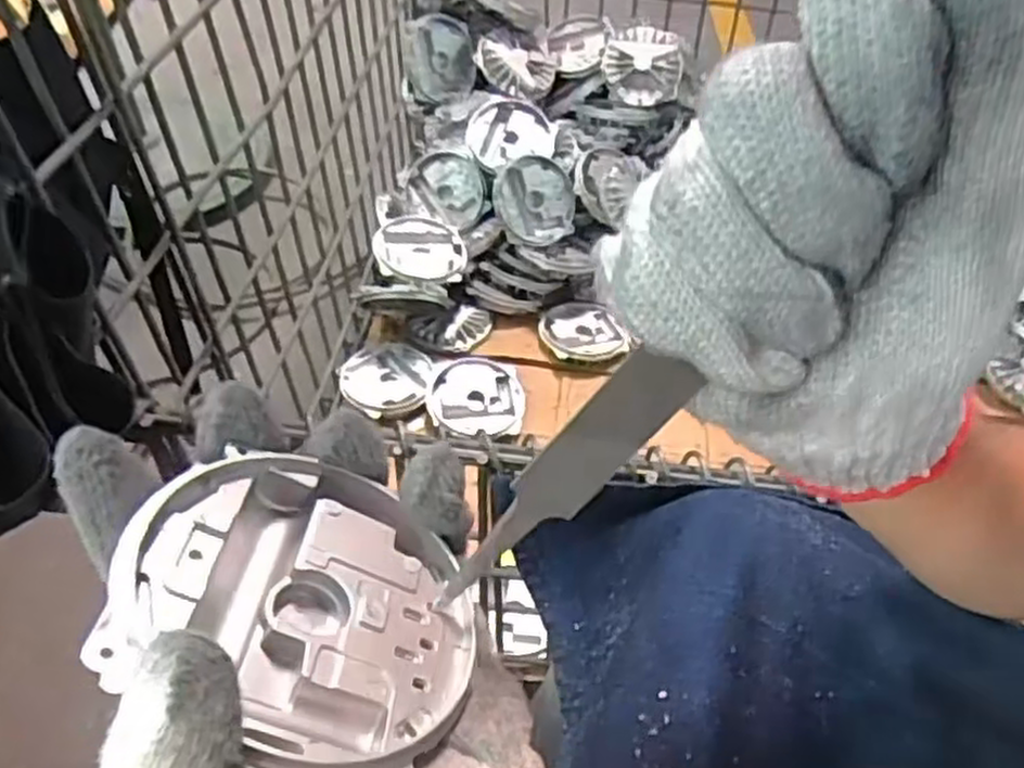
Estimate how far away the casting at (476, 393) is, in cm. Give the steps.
Edge pixels: (426, 398), (526, 398)
Actual span ≈ 11.5 cm
Span in the image = 526 - 426 = 100 px
Focal length ≈ 830 px
Distance from the camera = focal length · actual span / span in the image = 830 · 11.5 / 100 = 95.5 cm
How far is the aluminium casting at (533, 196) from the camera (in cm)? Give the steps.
Edge pixels: (533, 154), (534, 249)
Actual span ≈ 11.9 cm
Span in the image = √((534 - 533)² + (249 - 154)²) = 95 px
Distance from the camera = focal length · actual span / span in the image = 830 · 11.9 / 95 = 104.0 cm
